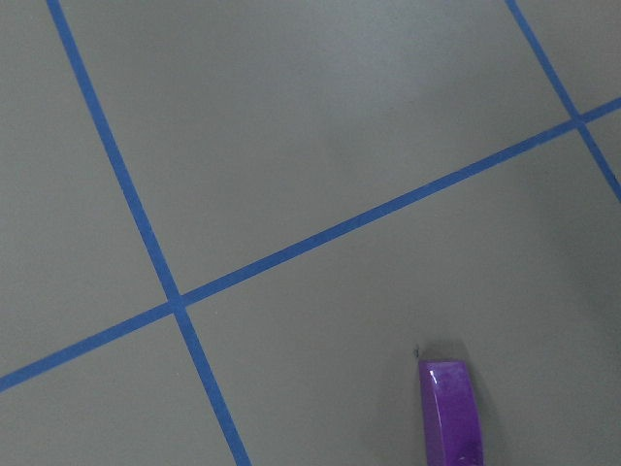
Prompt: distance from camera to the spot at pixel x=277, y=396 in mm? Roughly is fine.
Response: The camera is 356 mm from the spot at pixel x=277, y=396.

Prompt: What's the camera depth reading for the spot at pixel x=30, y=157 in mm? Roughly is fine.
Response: Maybe 370 mm.

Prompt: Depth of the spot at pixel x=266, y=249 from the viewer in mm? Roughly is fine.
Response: Roughly 376 mm.

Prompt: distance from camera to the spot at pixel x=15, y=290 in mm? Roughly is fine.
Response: That's 350 mm.

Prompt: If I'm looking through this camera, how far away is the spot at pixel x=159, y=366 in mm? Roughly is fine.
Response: I'd estimate 351 mm.

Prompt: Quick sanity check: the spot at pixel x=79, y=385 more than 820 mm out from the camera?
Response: no

